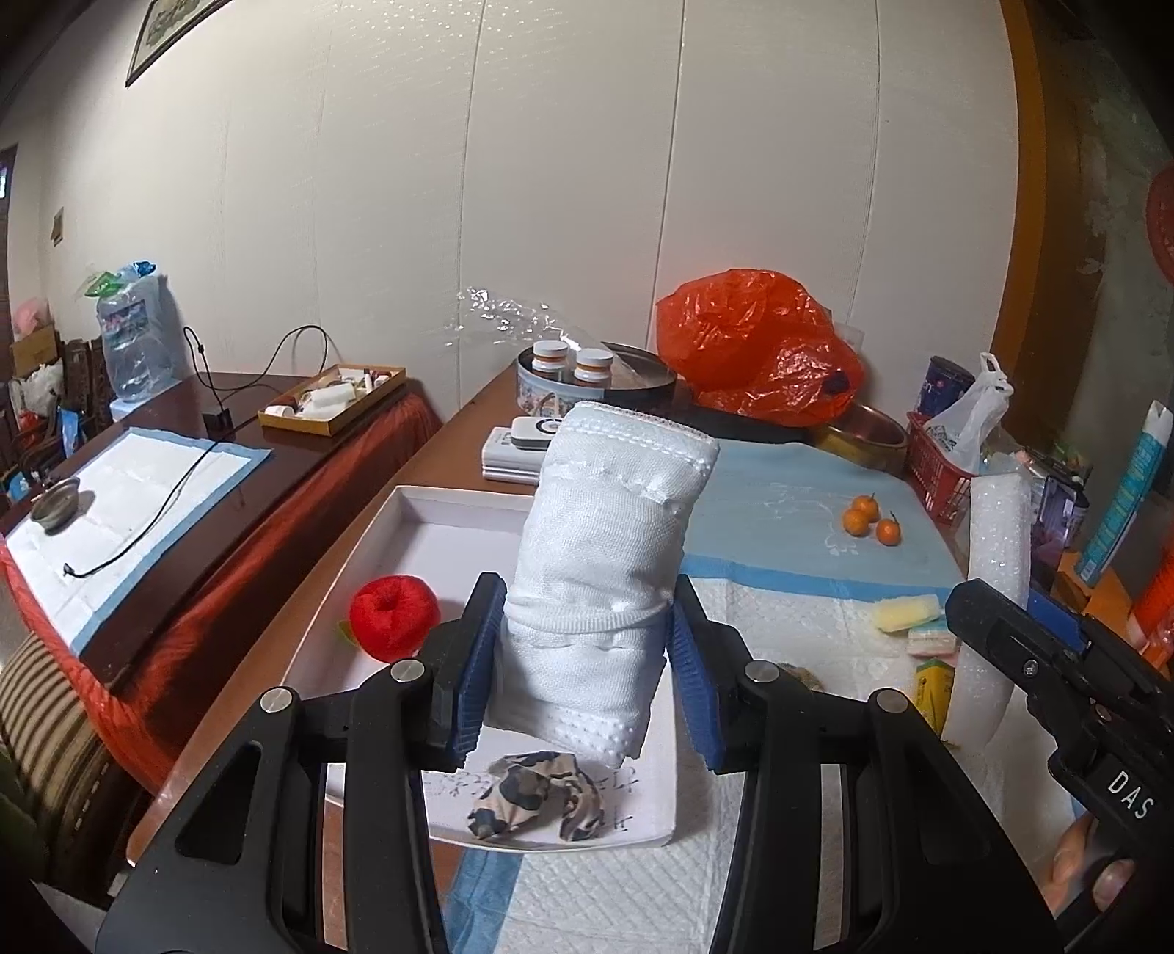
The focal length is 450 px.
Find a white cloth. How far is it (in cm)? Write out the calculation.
Position in the image: (580, 647)
Endpoints: (518, 562), (668, 601)
Size in the image = √((668 − 518)² + (601 − 562)²) = 155 px
Actual size ≈ 3.5 cm
Depth = focal length × actual size ÷ size in the image = 450 × 3.5 ÷ 155 = 10.2 cm
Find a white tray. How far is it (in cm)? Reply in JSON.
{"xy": [446, 538], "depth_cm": 42.8}
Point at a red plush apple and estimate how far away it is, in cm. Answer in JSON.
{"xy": [393, 610], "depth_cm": 29.0}
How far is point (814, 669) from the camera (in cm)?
32.1
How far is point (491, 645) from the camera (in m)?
0.095
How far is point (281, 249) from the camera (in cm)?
83.7
